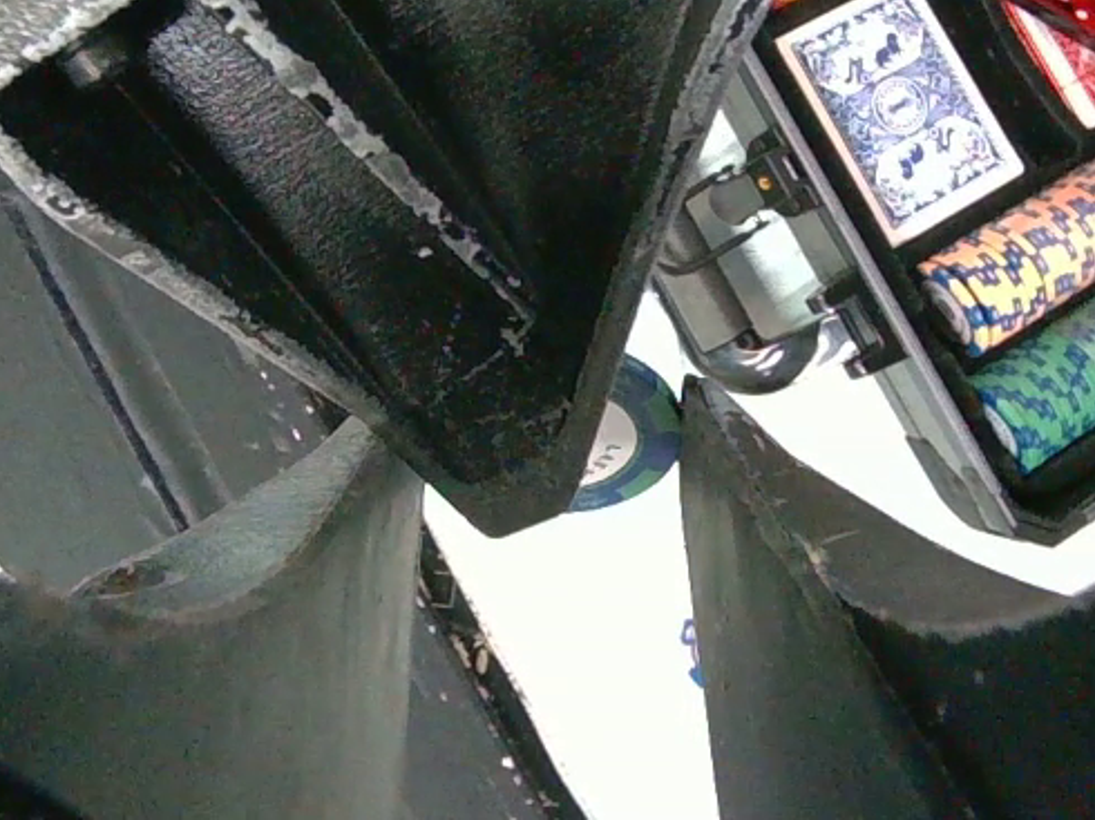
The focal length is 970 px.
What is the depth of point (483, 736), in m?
0.35
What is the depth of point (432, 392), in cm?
10.4
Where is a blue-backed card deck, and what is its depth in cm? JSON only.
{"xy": [874, 65], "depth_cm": 36.7}
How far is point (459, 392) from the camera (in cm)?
10.4
